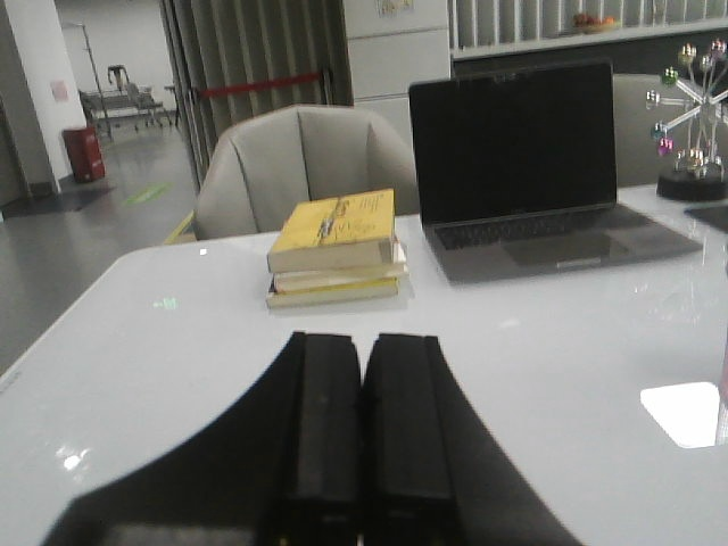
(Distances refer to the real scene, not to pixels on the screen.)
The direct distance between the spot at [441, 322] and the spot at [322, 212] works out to 278 mm.
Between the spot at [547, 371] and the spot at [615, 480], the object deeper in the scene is the spot at [547, 371].
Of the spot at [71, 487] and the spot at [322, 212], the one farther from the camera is the spot at [322, 212].
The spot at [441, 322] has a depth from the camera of 574 mm.
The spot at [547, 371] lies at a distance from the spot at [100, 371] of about 425 mm.
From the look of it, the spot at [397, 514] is 69 mm from the camera.
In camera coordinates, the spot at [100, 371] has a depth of 557 mm.
